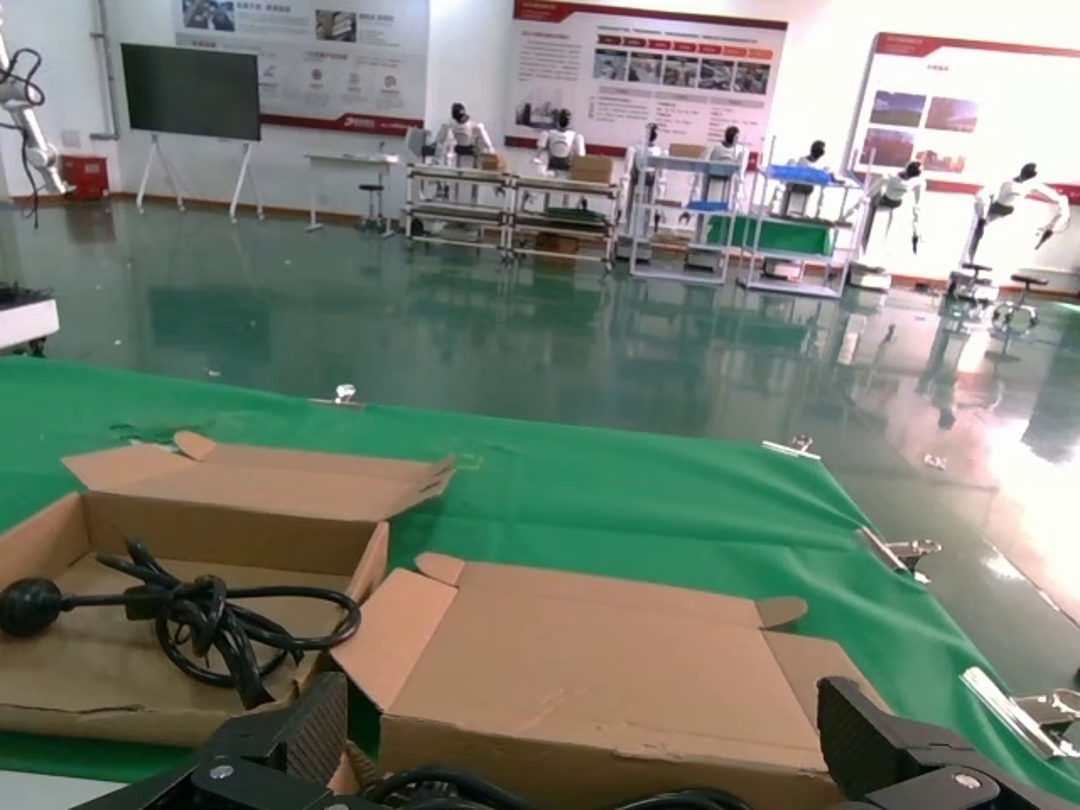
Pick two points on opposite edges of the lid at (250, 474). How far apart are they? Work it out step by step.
True size ≈ 30.8 cm
Edges: (75, 456), (438, 494)
Size in the image = √((438 - 75)² + (494 - 456)²) = 365 px
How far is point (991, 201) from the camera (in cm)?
550.6
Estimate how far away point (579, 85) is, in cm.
582.5
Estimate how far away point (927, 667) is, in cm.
47.4
